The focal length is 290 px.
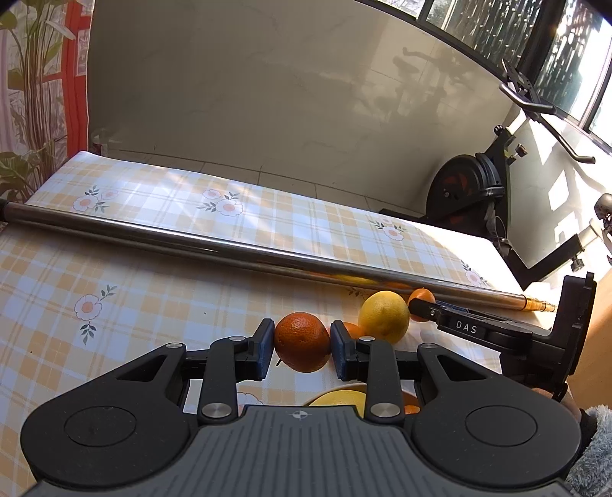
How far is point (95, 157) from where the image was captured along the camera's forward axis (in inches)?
15.42

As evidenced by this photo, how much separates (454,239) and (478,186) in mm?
706

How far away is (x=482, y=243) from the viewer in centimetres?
57.1

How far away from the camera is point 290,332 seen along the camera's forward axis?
0.425 ft

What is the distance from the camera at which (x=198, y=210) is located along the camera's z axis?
0.364 m

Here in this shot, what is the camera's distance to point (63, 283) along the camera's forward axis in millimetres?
215

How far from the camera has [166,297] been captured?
0.254 metres

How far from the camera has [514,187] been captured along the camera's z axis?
105.4 cm

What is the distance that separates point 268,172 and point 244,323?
1.317 metres

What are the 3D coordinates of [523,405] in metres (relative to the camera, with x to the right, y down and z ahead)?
(0.055, 0.037, 0.047)

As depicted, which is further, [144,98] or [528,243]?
[144,98]

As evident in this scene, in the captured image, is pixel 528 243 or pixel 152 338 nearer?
pixel 152 338

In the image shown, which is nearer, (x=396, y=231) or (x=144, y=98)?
(x=396, y=231)

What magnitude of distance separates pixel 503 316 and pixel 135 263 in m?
0.534

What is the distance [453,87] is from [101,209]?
5.114ft

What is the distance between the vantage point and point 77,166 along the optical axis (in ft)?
1.165

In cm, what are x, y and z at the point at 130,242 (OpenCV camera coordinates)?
(-18.5, -1.7, 27.0)
